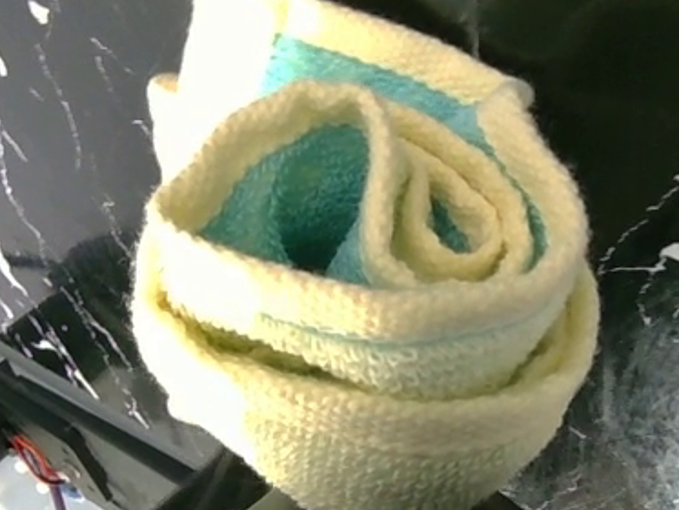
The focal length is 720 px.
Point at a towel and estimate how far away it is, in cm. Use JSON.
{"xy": [363, 305], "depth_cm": 7.6}
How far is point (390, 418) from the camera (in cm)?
8.3
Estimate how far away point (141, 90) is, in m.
0.162
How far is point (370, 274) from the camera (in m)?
0.084
